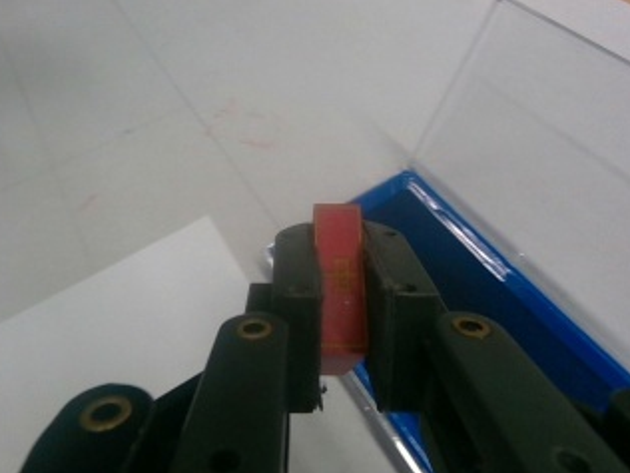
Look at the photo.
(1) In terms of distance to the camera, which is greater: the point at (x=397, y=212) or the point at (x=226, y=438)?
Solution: point at (x=397, y=212)
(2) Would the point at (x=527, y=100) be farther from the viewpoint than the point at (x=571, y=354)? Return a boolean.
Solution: True
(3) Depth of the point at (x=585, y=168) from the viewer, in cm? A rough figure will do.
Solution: 24
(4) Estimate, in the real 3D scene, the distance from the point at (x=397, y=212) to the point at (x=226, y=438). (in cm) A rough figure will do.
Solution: 17
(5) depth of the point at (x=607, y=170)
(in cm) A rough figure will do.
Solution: 23
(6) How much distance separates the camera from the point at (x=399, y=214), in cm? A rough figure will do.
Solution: 21
